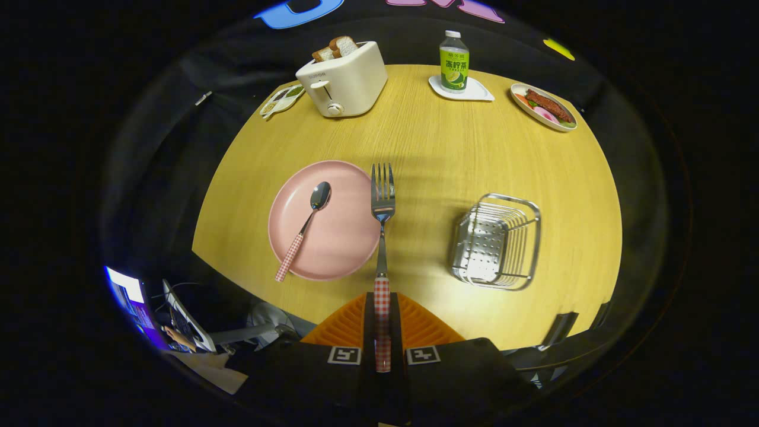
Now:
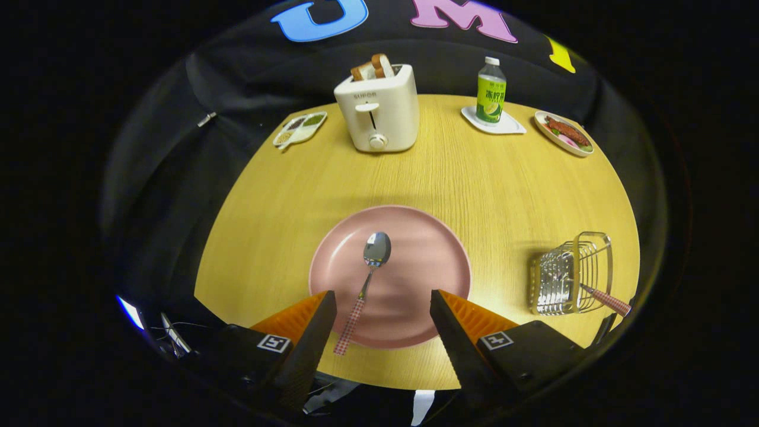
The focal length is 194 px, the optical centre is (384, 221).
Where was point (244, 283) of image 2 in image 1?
[228, 230]
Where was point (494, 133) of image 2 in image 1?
[455, 99]
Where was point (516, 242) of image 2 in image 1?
[444, 199]
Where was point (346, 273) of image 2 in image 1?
[296, 215]
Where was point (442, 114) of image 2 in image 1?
[409, 81]
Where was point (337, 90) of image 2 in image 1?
[298, 72]
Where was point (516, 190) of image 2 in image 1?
[458, 151]
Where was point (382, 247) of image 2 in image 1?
[323, 194]
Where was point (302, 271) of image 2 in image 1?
[268, 215]
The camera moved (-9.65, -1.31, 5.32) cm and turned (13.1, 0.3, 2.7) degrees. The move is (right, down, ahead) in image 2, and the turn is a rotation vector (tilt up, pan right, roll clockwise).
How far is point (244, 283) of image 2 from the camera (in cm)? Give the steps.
In image 1: (228, 230)
Lens distortion: too large to triangulate
Depth ≈ 26.1 cm
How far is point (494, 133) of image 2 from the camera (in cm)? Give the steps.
In image 1: (455, 99)
Lens distortion: too large to triangulate
Depth ≈ 33.4 cm
